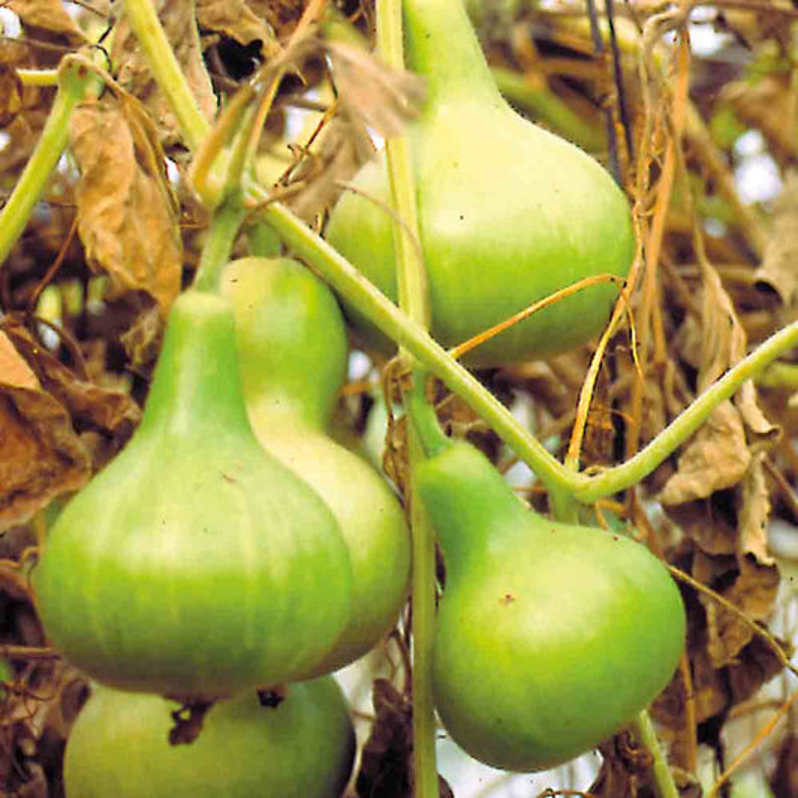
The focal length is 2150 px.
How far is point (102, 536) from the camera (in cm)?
104.9
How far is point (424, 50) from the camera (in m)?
1.330
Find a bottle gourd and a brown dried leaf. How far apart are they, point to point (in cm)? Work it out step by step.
Bottle gourd: pixel (303, 440), depth ≈ 120.9 cm
Brown dried leaf: pixel (125, 202), depth ≈ 118.1 cm
Gap across the image ≈ 16.3 cm
Depth gap = 120.9 − 118.1 = 2.8 cm
Straight-line distance = √(gap across the image² + depth gap²) = √(16.3² + 2.8²) = 16.5 cm
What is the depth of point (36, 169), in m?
1.218
